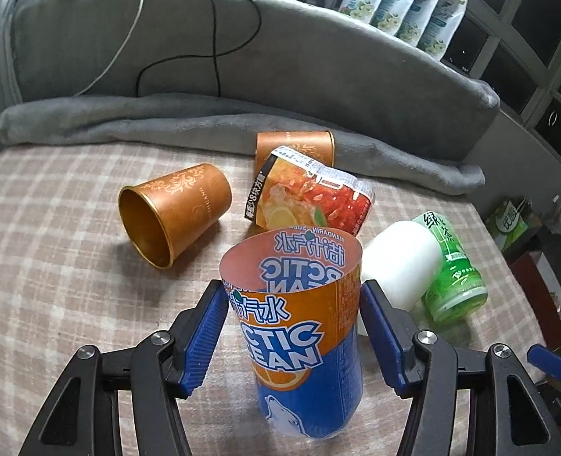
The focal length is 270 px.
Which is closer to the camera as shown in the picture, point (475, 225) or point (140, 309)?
point (140, 309)

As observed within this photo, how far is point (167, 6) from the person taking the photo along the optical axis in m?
0.213

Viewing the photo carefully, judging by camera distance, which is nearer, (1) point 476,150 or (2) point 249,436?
(2) point 249,436

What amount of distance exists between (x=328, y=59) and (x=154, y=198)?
0.272 meters

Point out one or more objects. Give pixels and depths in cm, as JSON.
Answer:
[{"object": "red-and-orange printed cup", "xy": [313, 195], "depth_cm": 21.2}, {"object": "orange-and-blue Arctic Ocean cup", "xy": [300, 331], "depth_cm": 9.4}, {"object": "grey blanket roll", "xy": [211, 116], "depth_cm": 30.5}]

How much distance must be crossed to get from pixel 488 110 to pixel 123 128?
59.3 centimetres

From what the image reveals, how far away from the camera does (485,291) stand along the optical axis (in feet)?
0.671

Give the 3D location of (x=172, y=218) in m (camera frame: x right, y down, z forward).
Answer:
(-0.076, -0.006, 0.181)

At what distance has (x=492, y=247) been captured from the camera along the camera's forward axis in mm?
366

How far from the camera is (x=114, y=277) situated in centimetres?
19.6

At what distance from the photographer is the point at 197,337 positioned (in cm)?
8.3

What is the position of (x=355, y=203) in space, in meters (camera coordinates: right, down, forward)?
(0.059, -0.019, 0.207)

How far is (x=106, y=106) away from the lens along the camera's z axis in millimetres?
266

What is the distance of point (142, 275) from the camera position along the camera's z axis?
20.7cm

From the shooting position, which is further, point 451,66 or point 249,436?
point 451,66

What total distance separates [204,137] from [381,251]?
0.782ft

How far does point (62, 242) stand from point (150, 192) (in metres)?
0.121

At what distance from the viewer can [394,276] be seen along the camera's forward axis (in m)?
0.185
